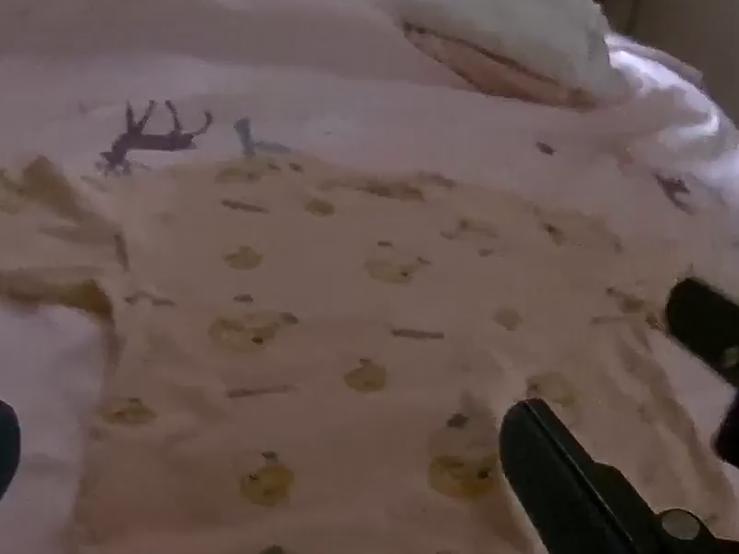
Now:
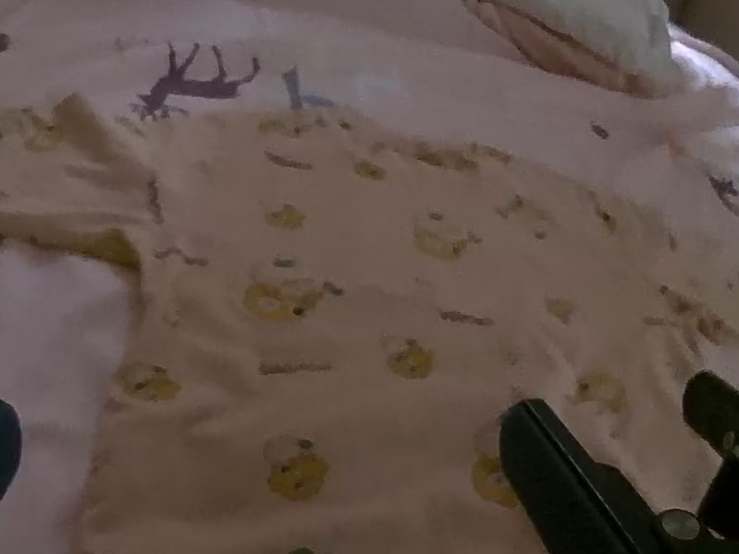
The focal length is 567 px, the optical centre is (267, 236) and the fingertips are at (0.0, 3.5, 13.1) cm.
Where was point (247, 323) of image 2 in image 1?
[213, 355]
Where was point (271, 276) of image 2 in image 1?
[233, 311]
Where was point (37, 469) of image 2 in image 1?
[30, 496]
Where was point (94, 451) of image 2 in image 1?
[82, 475]
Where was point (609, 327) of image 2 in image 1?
[557, 331]
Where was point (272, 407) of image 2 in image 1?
[240, 426]
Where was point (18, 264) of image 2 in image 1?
[1, 316]
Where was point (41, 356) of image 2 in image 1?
[28, 395]
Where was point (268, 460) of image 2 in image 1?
[238, 471]
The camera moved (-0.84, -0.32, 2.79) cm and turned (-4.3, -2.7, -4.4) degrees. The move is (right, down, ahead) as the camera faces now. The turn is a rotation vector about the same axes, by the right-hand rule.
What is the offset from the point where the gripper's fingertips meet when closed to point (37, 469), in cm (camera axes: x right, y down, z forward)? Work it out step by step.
Match in image 1: (30, 496)
Lens distortion: too large to triangulate
Depth by eye: about 18.2 cm
Right of the camera: about -8.4 cm
Down from the camera: about 8.5 cm
From the fingertips = (right, down, depth) - fingertips = (-8.4, 8.5, 18.2) - (0.0, 3.5, 13.1) = (-8.4, 5.0, 5.1) cm
Between the fingers? no
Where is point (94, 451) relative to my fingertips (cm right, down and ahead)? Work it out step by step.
Match in image 1: (82, 475)
Lens distortion: too large to triangulate
Depth by eye: about 19.1 cm
Right of the camera: about -6.4 cm
Down from the camera: about 7.9 cm
From the fingertips = (right, down, depth) - fingertips = (-6.4, 7.9, 19.1) - (0.0, 3.5, 13.1) = (-6.4, 4.4, 6.0) cm
Between the fingers? no
